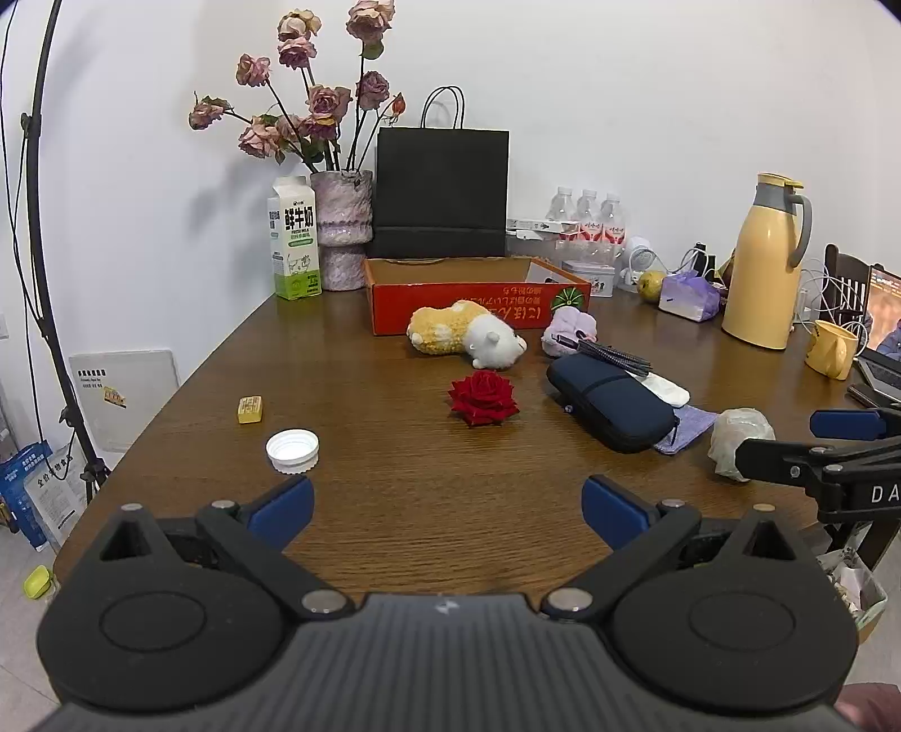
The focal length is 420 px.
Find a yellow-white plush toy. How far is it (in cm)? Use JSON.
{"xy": [468, 335], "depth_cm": 48.1}
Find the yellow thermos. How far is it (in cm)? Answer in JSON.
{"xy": [763, 262], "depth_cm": 55.1}
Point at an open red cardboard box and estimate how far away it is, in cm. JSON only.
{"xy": [413, 293], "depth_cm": 54.9}
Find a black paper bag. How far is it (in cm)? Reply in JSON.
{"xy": [442, 192], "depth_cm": 75.0}
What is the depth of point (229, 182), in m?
0.78
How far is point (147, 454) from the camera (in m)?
0.30
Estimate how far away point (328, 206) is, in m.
0.72
